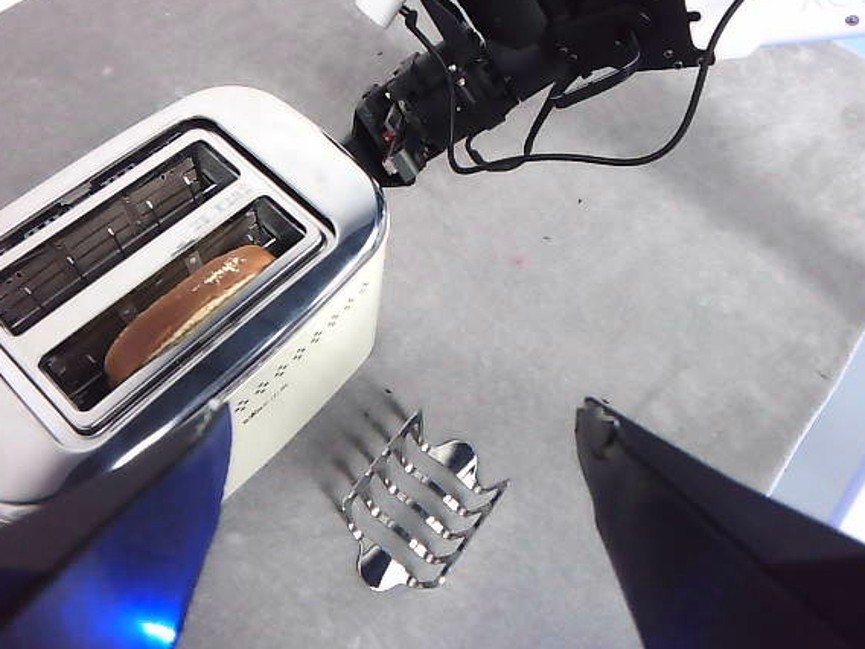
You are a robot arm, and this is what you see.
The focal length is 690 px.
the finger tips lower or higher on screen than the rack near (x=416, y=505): higher
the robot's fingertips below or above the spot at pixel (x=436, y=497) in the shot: above
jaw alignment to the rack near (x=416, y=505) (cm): right 0.7; down 24.1
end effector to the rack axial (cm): 28.2
